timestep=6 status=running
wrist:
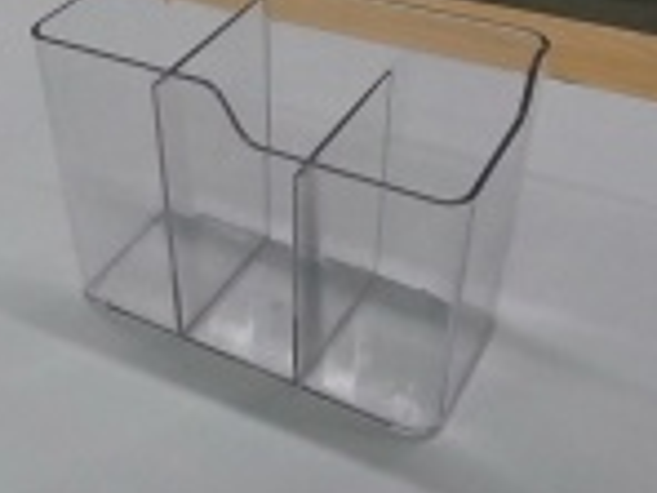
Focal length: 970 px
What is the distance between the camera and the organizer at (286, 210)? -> From where the picture was taken, the organizer at (286, 210) is about 0.250 m away.
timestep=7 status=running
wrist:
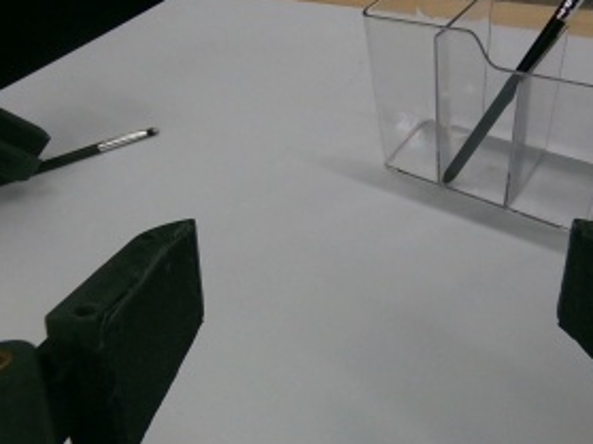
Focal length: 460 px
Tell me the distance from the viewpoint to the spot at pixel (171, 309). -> The scene depth at the spot at pixel (171, 309) is 0.082 m.
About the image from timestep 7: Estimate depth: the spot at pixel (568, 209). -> The distance between the lens and the spot at pixel (568, 209) is 0.220 m.
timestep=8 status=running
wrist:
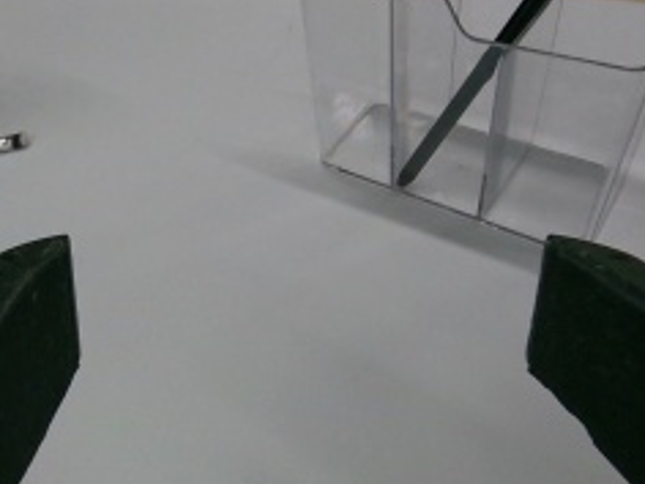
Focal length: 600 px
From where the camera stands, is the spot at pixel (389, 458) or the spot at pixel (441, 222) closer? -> Depth-wise, of the spot at pixel (389, 458) and the spot at pixel (441, 222), the nearer is the spot at pixel (389, 458).
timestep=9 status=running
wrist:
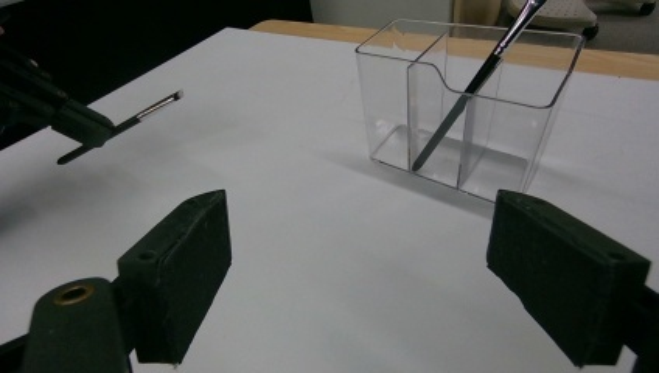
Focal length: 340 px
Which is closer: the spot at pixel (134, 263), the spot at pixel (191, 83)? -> Comparing the spot at pixel (134, 263) and the spot at pixel (191, 83), the smaller distance from the camera belongs to the spot at pixel (134, 263).
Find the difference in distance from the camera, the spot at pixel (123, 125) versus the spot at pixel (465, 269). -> Along the viewing axis, the spot at pixel (123, 125) lies beyond the spot at pixel (465, 269) by 0.097 m.
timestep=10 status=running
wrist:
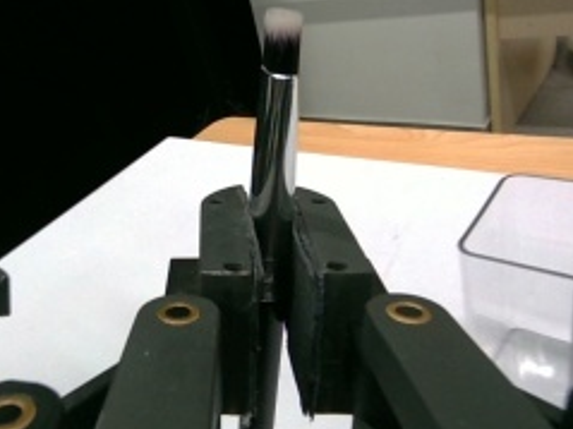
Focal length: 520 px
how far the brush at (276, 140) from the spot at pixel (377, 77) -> The distance of the brush at (276, 140) from the spot at pixel (377, 77) is about 1.627 m.
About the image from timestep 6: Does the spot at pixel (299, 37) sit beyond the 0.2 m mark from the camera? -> Yep
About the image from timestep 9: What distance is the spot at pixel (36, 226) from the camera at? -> Looking through the camera, the spot at pixel (36, 226) is about 0.324 m away.
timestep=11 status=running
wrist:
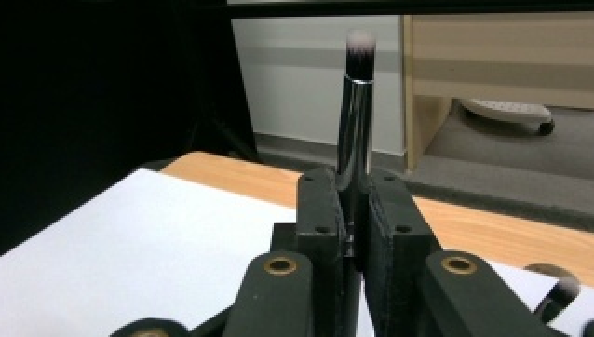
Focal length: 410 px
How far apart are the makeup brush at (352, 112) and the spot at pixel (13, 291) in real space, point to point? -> The estimated distance from the spot at pixel (13, 291) to the makeup brush at (352, 112) is 0.481 m.
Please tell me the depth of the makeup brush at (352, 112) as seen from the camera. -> The makeup brush at (352, 112) is at a depth of 0.090 m.
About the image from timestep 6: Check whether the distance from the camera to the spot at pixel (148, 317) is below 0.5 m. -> Yep
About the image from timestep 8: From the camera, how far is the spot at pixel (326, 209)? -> Seen from the camera, the spot at pixel (326, 209) lies at a depth of 0.279 m.
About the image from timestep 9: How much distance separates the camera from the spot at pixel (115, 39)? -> The range from the camera to the spot at pixel (115, 39) is 1.150 m.
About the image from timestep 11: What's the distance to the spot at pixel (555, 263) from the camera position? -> The camera is separated from the spot at pixel (555, 263) by 0.369 m.
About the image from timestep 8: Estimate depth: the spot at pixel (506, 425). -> The distance from the camera to the spot at pixel (506, 425) is 0.205 m.
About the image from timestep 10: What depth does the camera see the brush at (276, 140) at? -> From the lens, the brush at (276, 140) is about 0.092 m away.
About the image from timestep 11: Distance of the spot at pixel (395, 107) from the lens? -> The distance between the camera and the spot at pixel (395, 107) comes out to 1.496 m.
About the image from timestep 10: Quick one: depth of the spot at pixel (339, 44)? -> In camera coordinates, the spot at pixel (339, 44) has a depth of 1.642 m.
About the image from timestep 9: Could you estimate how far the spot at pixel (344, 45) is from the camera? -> The distance from the camera to the spot at pixel (344, 45) is 0.489 m.
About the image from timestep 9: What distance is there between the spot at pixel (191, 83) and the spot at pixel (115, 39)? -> In the real scene, the spot at pixel (191, 83) and the spot at pixel (115, 39) are separated by 0.913 m, point to point.
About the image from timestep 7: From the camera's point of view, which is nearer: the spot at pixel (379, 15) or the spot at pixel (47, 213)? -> Of the two, the spot at pixel (379, 15) and the spot at pixel (47, 213), the one nearest the camera is the spot at pixel (379, 15).
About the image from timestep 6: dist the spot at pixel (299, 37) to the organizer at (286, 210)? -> The spot at pixel (299, 37) and the organizer at (286, 210) are 0.067 m apart.
